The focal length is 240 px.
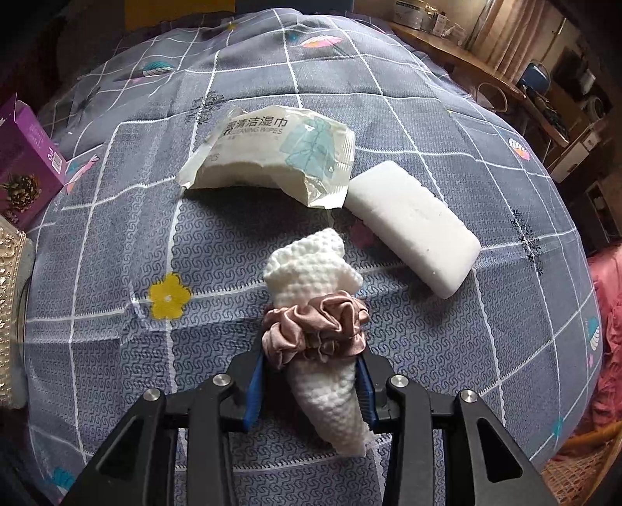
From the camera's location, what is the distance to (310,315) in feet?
0.308

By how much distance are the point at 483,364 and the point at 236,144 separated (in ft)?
0.744

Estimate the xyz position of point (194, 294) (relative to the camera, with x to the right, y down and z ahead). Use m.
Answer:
(-0.068, 0.014, 0.132)

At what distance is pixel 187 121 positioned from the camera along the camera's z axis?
18.8cm

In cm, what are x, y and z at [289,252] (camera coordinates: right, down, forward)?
(-0.9, -0.9, 11.1)

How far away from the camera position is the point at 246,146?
0.132m

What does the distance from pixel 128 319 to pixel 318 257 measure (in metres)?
0.128

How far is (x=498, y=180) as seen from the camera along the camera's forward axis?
0.200 metres

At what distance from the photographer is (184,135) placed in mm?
181

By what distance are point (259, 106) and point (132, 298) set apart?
0.707ft

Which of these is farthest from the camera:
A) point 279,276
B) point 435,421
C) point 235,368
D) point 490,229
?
point 490,229

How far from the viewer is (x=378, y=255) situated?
0.495 feet

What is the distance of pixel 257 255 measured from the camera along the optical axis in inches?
5.66

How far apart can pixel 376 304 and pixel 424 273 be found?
0.036m

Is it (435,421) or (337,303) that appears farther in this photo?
(337,303)

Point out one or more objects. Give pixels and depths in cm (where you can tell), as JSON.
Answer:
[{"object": "brown scrunchie", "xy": [315, 327], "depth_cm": 9.2}, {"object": "white sponge block", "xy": [412, 226], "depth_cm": 13.9}, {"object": "grey checked bedspread", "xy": [117, 234], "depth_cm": 14.2}, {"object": "purple box", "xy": [23, 156]}, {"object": "white waffle cloth roll", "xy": [315, 280], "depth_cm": 10.2}]

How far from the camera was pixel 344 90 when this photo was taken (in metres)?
0.223

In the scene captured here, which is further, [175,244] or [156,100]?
[156,100]
